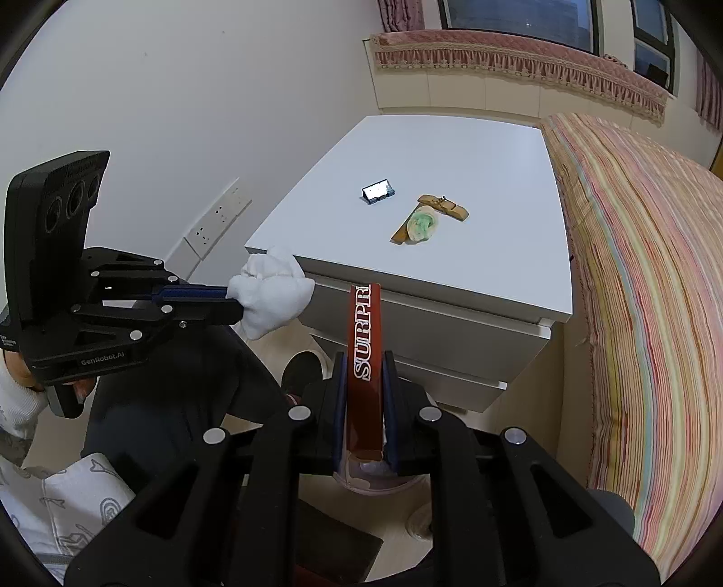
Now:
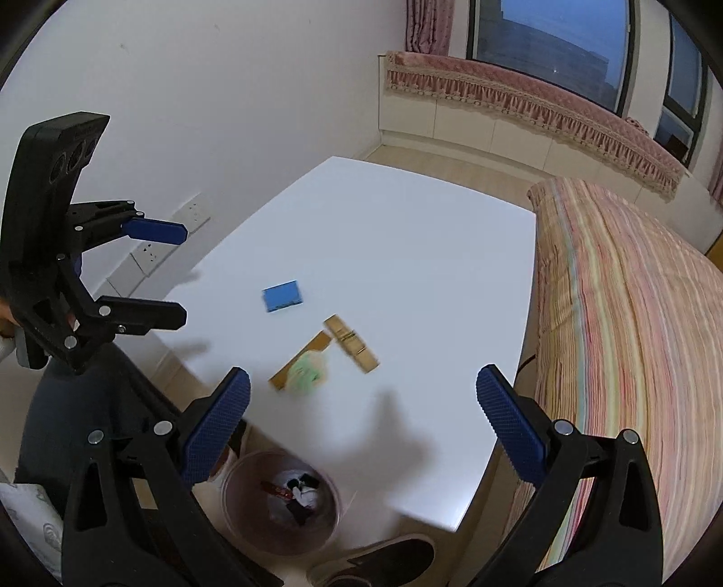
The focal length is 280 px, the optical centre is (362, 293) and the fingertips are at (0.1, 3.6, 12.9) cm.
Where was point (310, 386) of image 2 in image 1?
[427, 231]
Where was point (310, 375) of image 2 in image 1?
[425, 222]
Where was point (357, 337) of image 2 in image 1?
[447, 200]
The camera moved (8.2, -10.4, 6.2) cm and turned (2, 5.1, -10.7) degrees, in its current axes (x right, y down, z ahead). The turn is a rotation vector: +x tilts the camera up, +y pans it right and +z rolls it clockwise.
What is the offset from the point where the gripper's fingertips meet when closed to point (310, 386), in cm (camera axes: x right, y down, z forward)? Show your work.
Match in image 1: (427, 231)
Lens distortion: small
Corrected for the turn = (427, 231) rotated by (-2, -5.1, 10.7) degrees = (410, 253)
Shift in y = 253 - 386 = -133 px
Pixels from centre = 253 - 293 = -40 px
Depth = (focal length · move down - pixels from centre · move ahead) / shift = (280 · (-10.4) - (-40) · 6.2) / (-133) = (-2912 - (-248)) / (-133) = -2664 / (-133) = 20.0 cm
Right of the camera ≈ -3.9 cm
Down from the camera ≈ 7.1 cm
From the fingertips = (right, down, depth) - fingertips = (-3.9, 7.1, 20.0) - (0.1, 3.6, 12.9) = (-4.0, 3.5, 7.1) cm
Between the fingers? no
